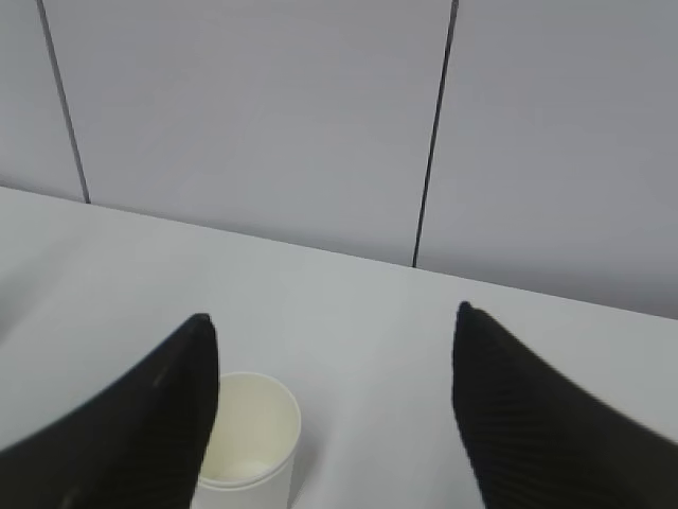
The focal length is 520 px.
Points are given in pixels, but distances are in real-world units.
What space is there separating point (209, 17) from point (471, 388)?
0.467 meters

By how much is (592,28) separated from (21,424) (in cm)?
53.1

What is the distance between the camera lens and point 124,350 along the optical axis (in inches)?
17.94

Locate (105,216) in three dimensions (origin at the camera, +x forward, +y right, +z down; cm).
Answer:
(62.2, -28.0, -2.2)

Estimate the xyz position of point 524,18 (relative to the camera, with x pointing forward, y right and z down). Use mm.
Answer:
(417, 146, -172)

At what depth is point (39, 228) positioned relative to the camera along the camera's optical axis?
1.955ft

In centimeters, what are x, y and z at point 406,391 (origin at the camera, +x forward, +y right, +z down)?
(43.0, 5.4, 12.9)

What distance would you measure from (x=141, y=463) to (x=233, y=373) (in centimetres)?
27.6

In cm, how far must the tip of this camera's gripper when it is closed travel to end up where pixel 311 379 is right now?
33.2

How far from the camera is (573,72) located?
432 mm

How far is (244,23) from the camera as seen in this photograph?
479mm

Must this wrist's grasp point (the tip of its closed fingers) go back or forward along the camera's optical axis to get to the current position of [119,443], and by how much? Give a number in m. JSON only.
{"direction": "back", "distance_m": 0.051}

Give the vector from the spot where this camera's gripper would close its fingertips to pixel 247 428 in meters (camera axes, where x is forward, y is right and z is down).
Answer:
(0.257, -0.067, 0.115)

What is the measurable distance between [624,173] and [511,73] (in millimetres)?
139

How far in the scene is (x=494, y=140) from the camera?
480 mm

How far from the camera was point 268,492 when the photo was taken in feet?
0.965

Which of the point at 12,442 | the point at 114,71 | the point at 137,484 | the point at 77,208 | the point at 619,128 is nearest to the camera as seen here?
the point at 137,484

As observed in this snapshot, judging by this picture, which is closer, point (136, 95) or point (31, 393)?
point (31, 393)

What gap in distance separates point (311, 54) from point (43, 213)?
381 mm

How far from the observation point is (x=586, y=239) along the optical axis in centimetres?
51.5

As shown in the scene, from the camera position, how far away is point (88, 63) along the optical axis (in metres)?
0.545

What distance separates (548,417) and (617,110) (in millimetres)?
436

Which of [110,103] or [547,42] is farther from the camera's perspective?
[110,103]

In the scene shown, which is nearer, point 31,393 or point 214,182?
point 31,393

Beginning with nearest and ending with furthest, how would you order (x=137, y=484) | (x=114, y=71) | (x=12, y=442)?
(x=137, y=484)
(x=12, y=442)
(x=114, y=71)

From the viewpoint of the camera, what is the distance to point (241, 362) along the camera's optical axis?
44.9 centimetres

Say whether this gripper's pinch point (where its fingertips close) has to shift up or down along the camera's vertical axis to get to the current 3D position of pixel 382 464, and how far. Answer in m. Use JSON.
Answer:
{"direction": "down", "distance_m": 0.140}
